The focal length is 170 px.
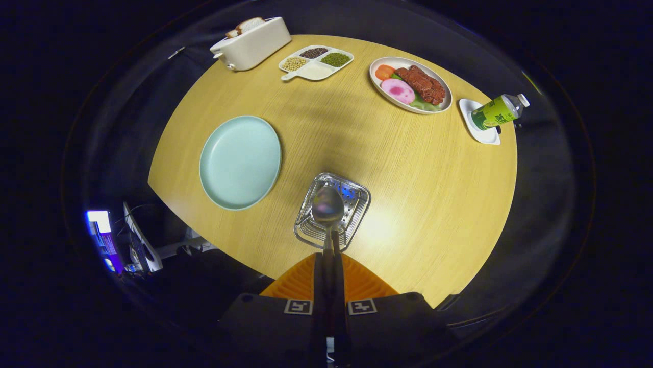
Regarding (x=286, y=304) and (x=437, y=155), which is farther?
(x=437, y=155)

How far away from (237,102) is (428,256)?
591 mm

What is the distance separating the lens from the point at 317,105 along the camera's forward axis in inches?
11.83

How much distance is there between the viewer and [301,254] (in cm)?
29.6

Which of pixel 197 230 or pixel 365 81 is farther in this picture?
pixel 197 230

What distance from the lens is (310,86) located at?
30.2 centimetres

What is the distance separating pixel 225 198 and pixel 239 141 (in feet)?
0.456

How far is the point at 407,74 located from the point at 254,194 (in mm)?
448

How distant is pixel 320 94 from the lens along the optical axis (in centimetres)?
30.0

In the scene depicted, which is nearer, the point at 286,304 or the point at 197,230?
the point at 286,304

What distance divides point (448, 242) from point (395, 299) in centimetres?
30.1

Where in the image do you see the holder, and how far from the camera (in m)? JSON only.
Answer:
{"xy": [352, 204], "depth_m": 0.280}

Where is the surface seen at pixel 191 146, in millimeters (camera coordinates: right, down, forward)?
(-381, -139, 322)

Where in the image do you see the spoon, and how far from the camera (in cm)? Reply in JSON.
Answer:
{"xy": [327, 207], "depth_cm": 16.0}

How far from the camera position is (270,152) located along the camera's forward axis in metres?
0.295

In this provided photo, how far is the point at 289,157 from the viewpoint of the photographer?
30.3cm

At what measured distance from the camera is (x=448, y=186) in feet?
0.895

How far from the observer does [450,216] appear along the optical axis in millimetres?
270

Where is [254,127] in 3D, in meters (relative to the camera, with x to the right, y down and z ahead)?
(-0.154, -0.147, 0.292)
